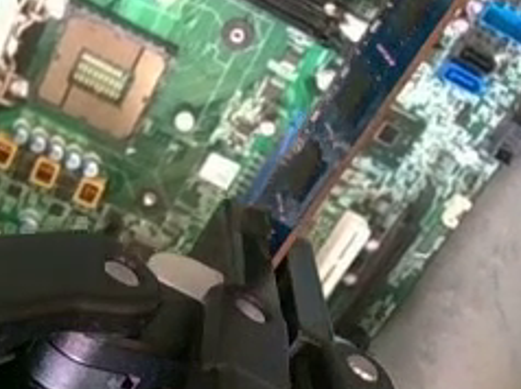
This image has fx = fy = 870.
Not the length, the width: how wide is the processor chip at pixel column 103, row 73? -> 3.9 centimetres.
